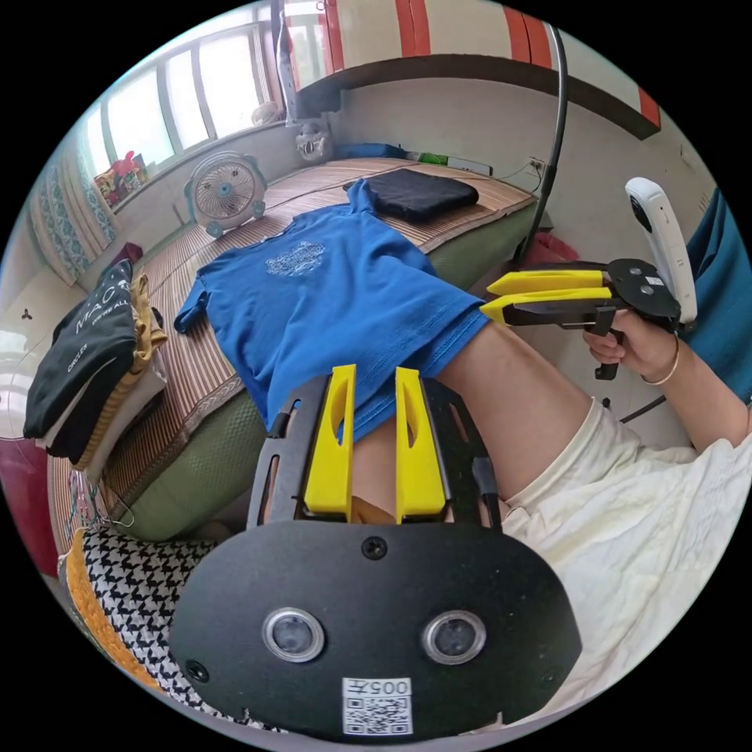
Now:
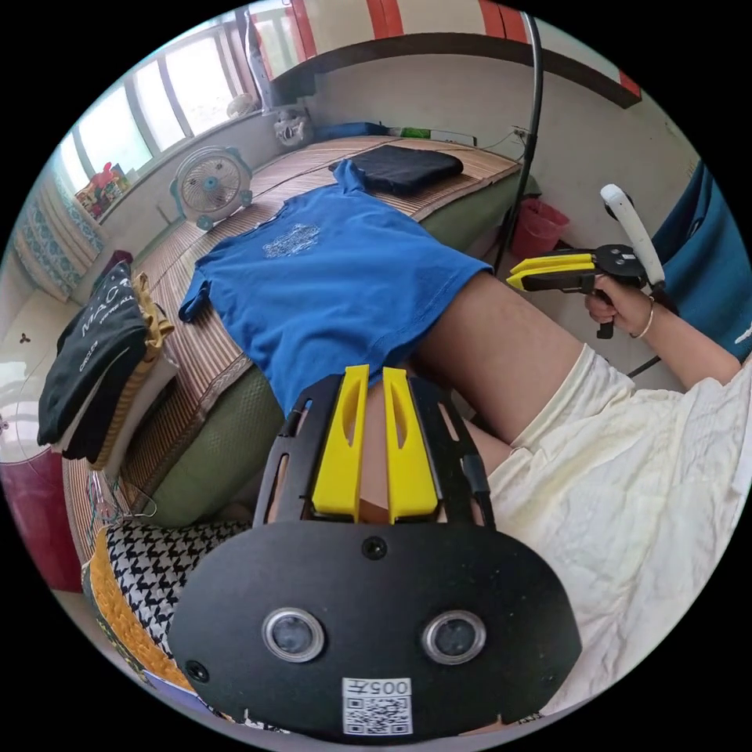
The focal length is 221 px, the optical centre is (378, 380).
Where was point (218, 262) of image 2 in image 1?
[219, 273]
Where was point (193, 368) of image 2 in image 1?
[182, 384]
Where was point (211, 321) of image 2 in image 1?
[205, 336]
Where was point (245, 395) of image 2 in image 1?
[230, 421]
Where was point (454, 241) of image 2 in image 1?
[462, 276]
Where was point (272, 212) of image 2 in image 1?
[281, 227]
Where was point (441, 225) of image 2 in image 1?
[450, 258]
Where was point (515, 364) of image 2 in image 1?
[519, 423]
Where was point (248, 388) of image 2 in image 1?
[234, 414]
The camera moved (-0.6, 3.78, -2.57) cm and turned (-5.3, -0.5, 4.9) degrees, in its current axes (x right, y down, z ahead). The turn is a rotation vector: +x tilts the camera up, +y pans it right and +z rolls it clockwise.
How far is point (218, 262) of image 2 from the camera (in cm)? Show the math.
Match in image 1: (219, 273)
Lens distortion: too large to triangulate
Depth by eye ≈ 53.0 cm
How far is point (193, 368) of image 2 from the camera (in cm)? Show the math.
Match in image 1: (182, 384)
Lens distortion: too large to triangulate
Depth by eye ≈ 40.6 cm
